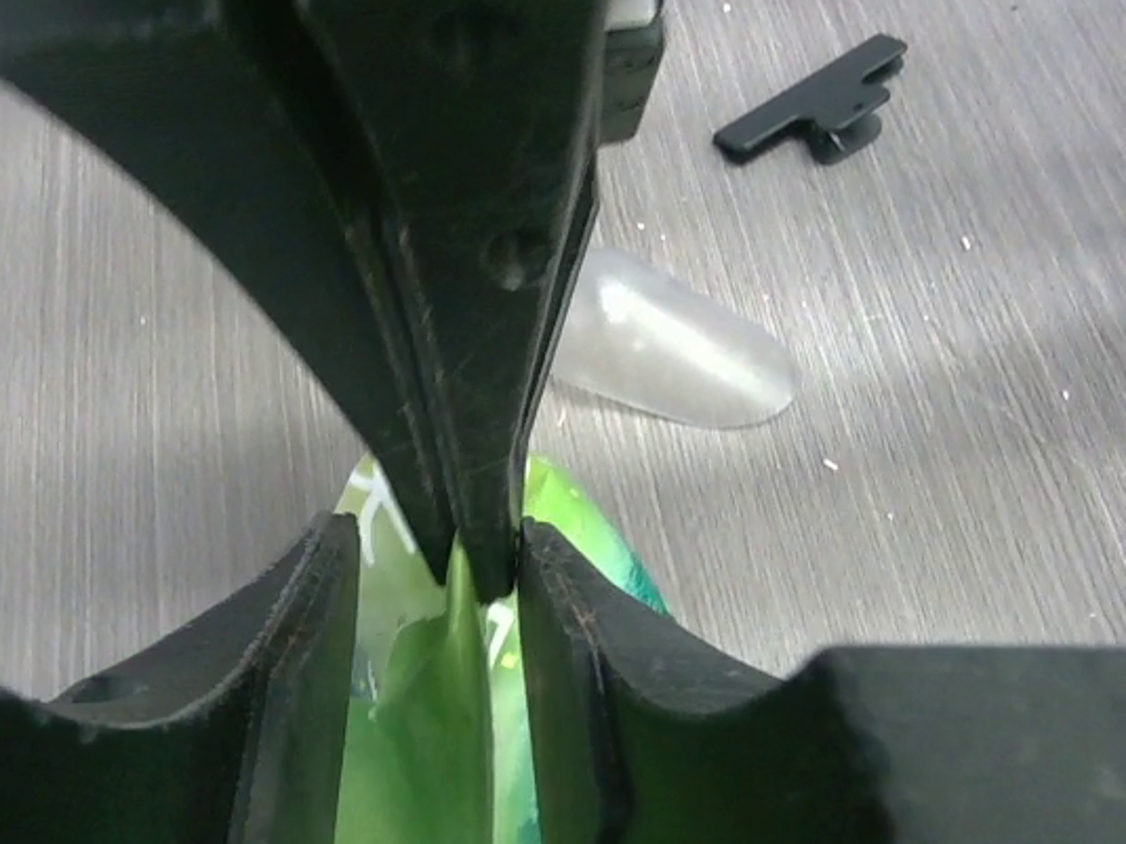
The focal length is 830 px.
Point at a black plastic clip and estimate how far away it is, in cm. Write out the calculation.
Position in the image: (828, 108)
Edges: (803, 81), (848, 155)
Size in the image = √((848 - 803)² + (155 - 81)²) = 87 px
True size ≈ 4.2 cm
Distance = focal length · true size / size in the image = 830 · 4.2 / 87 = 40.1 cm
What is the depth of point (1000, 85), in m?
0.390
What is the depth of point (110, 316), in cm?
40.3
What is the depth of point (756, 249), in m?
0.376
